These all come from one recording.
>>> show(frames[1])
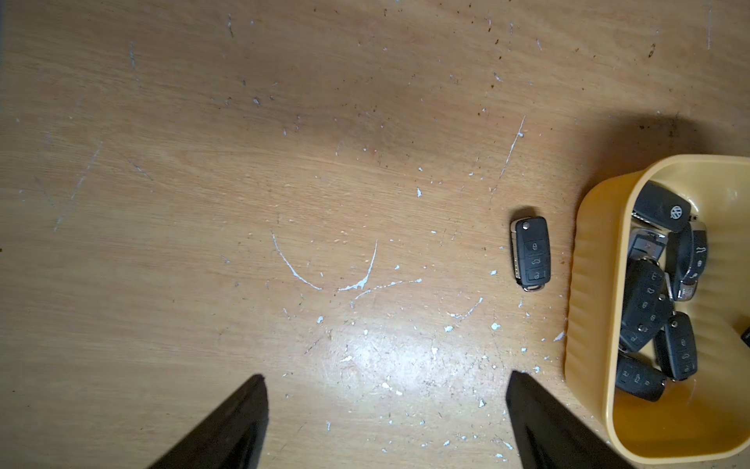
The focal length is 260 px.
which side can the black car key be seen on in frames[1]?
right

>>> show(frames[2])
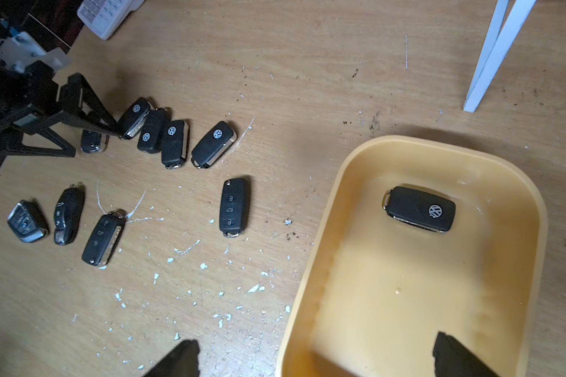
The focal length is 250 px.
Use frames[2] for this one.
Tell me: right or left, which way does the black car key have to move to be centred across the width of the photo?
left

